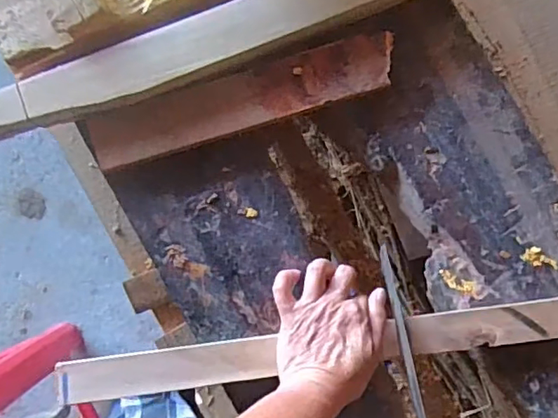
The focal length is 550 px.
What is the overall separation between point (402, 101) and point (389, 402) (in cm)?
29.6

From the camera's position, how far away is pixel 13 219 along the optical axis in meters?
1.166

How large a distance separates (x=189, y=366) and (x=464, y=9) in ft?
2.370

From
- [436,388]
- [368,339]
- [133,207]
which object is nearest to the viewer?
[368,339]

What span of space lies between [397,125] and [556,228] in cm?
19.3

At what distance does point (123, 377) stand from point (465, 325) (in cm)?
31.5

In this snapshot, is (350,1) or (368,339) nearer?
(368,339)

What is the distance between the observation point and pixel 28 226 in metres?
1.162

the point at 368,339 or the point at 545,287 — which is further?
the point at 545,287

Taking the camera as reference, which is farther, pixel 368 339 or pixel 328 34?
pixel 328 34

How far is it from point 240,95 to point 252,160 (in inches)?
2.46

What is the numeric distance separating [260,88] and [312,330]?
231 mm

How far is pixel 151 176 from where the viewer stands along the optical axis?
51.8cm

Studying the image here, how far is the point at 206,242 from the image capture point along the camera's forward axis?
0.523 m

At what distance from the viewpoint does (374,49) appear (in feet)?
1.779

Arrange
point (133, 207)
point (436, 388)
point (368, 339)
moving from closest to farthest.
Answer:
point (368, 339), point (133, 207), point (436, 388)

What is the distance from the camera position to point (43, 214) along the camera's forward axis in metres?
1.167

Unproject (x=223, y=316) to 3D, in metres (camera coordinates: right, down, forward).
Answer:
(-0.051, 0.099, 0.514)

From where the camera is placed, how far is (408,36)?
1.848 ft

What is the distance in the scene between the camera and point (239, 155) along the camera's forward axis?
0.532 meters

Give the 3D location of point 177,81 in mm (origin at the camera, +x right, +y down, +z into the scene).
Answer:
(-94, -118, 519)

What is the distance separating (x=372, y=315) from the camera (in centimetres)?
49.1

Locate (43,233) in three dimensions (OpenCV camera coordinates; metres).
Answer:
(-0.485, 0.050, 1.165)
